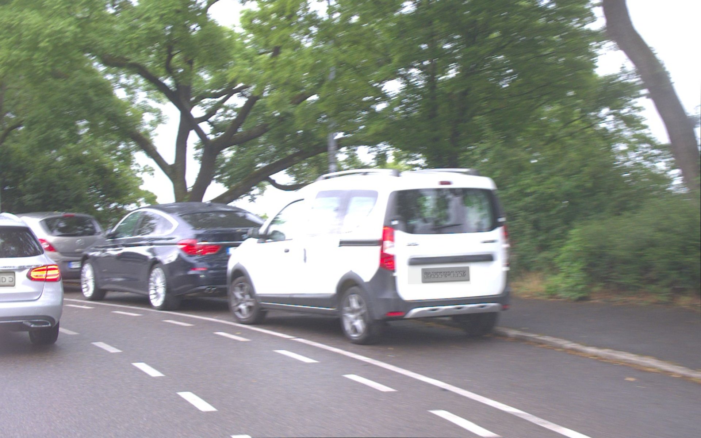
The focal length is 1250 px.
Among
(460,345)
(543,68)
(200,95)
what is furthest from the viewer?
(200,95)

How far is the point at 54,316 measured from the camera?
40.5 feet

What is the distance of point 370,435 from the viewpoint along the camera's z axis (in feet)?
27.2

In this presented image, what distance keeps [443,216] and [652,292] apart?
3.51 meters

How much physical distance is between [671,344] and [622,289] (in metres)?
3.51

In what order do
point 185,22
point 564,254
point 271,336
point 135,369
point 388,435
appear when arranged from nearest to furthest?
point 388,435
point 135,369
point 271,336
point 564,254
point 185,22

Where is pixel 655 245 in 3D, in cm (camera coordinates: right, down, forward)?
(355, 36, 1444)

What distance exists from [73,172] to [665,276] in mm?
21497

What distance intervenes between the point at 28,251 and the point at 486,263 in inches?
183

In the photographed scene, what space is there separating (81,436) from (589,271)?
348 inches

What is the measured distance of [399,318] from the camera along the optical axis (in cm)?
1262

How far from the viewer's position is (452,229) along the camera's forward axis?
12.9 meters

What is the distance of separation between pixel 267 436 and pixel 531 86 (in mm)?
13612

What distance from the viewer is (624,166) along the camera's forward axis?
1747 centimetres

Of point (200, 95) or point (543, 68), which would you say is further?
point (200, 95)

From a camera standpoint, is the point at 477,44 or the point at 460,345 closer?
the point at 460,345

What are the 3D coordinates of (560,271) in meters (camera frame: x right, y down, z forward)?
(3.00, 0.80, 17.67)

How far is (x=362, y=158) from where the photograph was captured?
97.4 ft

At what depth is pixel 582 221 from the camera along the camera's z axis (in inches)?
718

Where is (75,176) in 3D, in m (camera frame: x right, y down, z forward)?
(-7.25, -1.01, 33.16)

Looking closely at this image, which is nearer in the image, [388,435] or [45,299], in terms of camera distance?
[388,435]

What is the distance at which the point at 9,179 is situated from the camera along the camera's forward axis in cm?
2851

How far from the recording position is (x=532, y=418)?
887cm
